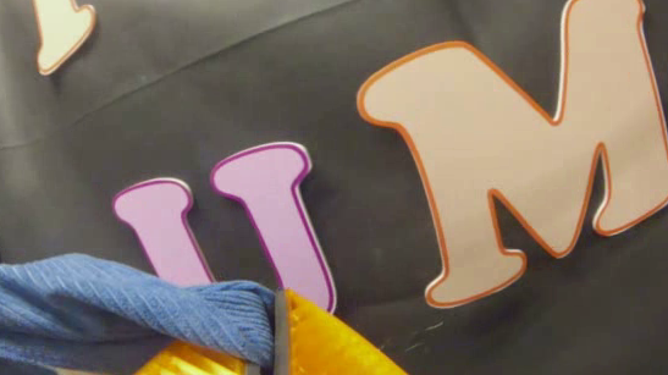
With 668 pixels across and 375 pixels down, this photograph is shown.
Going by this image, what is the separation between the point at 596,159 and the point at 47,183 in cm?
75.2

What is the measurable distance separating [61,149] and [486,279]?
61.2 centimetres

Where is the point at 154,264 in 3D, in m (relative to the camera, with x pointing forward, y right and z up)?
(0.491, -0.241, -0.129)

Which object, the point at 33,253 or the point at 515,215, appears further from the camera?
the point at 33,253

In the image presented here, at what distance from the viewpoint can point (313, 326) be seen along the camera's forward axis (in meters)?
0.120

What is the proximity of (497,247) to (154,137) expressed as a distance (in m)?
0.429

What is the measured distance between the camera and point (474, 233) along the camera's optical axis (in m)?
0.394

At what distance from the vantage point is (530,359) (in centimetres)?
41.4

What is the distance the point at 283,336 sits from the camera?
0.112m

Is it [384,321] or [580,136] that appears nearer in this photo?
[580,136]

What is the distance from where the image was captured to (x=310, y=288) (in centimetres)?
45.2

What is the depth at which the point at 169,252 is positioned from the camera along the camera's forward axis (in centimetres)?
48.0

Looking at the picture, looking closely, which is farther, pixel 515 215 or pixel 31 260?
pixel 31 260

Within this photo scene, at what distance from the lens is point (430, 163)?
0.381 metres

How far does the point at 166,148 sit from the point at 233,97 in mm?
116

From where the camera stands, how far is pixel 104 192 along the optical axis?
48.0 cm

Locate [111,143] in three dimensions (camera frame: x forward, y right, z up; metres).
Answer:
(0.461, -0.297, 0.060)
